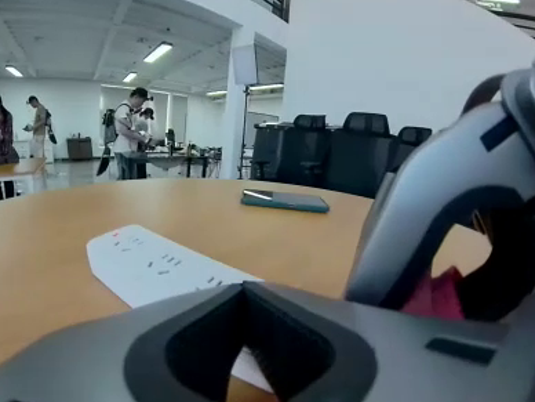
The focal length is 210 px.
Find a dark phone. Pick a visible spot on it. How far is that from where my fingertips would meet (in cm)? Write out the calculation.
Where the fingertips would meet: pixel (256, 276), depth ≈ 11.0 cm
Dark phone: pixel (284, 199), depth ≈ 40.7 cm
Forward = object depth − fingertip depth = 40.7 − 11.0 = 29.7 cm
Right of the fingertips ≈ 7.7 cm
Down from the fingertips ≈ -1.6 cm
Total distance = √(forward² + right² + down²) = √(29.7² + 7.7² + (-1.6)²) = 30.7 cm
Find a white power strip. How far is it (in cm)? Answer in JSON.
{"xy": [164, 264], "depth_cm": 15.0}
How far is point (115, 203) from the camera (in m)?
0.313
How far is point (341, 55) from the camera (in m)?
2.653
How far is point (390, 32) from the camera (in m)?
2.127
